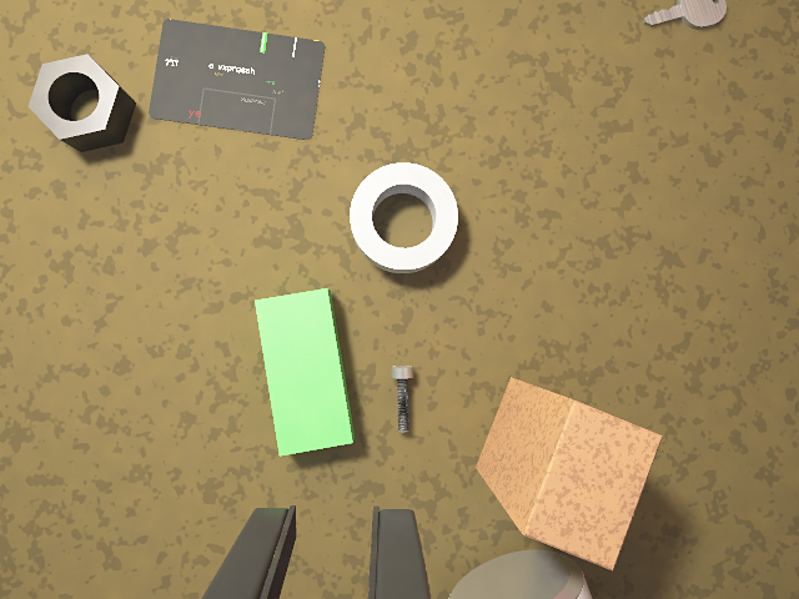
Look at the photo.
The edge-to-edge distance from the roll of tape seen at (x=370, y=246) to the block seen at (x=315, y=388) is 2.5 cm.
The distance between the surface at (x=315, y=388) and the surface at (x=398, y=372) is 4.2 cm.
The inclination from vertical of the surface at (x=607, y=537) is 90°.
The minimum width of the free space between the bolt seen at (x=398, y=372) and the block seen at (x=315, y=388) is 2.2 cm.
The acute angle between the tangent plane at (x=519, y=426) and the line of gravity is 0°.
